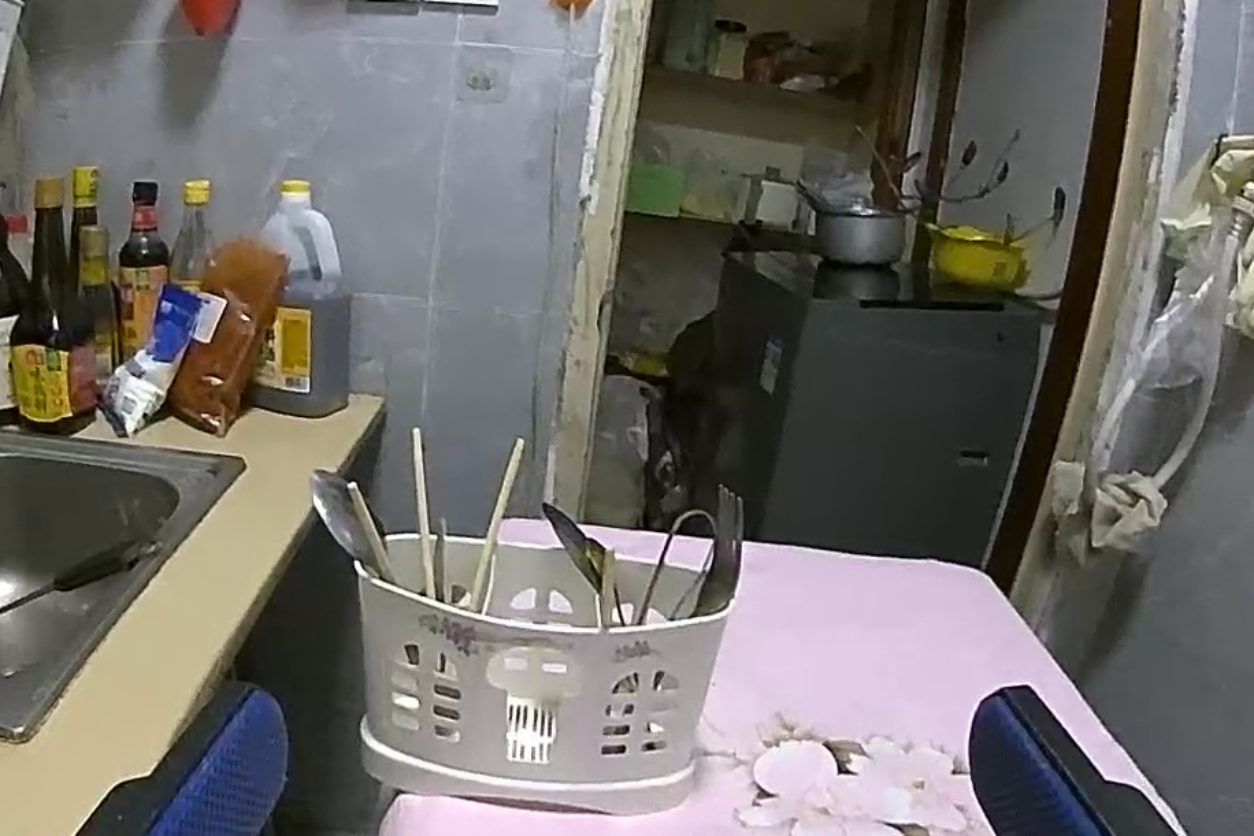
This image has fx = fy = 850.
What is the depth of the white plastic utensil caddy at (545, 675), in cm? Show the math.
Real size ≈ 17.5 cm
Edge pixels: (365, 671), (710, 679)
Size in pixels = √((710 − 365)² + (679 − 671)²) = 345 px
Depth = focal length × real size ÷ size in pixels = 850 × 17.5 ÷ 345 = 43.1 cm
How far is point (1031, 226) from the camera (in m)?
1.51
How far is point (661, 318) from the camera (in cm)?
222.4
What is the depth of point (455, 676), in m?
0.39
